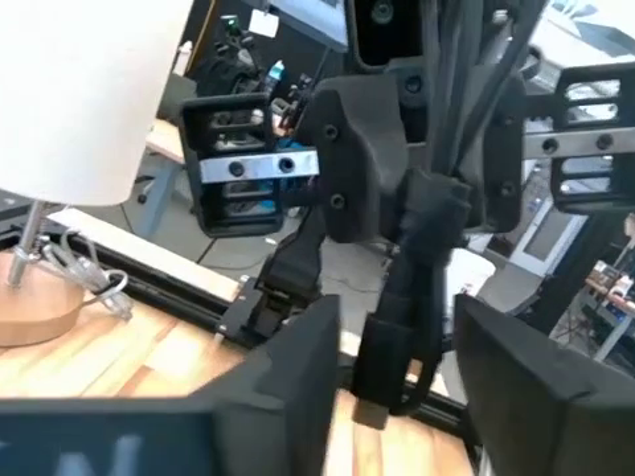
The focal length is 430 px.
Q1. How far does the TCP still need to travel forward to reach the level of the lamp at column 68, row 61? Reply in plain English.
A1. Depth-wise, along the approach, the lamp at column 68, row 61 lies in front of the fingers by 294 mm.

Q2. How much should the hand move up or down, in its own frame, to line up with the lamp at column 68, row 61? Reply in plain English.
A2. According to the wrist camera, the lamp at column 68, row 61 sits relative to the claw's center line at 77 mm up.

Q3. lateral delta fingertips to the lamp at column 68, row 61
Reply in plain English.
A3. In the left-right direction, the lamp at column 68, row 61 is displaced from the claw by 260 mm left.

